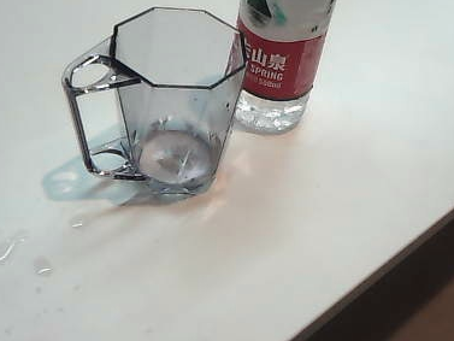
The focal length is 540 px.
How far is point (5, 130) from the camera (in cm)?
38.9
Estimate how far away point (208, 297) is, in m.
0.321
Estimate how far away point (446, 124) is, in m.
0.456
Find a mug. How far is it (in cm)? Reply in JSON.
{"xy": [172, 64], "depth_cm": 35.7}
